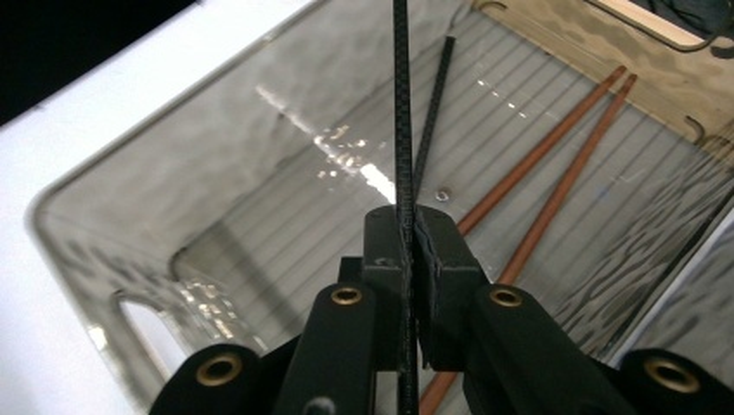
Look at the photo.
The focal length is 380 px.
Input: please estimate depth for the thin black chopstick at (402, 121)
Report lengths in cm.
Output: 10.2cm.
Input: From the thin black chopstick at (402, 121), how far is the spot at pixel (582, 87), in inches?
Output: 6.5in.
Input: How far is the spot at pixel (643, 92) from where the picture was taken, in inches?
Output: 8.1in.
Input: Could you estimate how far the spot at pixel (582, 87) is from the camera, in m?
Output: 0.212m.
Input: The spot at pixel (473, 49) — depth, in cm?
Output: 22.8cm.
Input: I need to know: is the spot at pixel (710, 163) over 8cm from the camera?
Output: Yep.
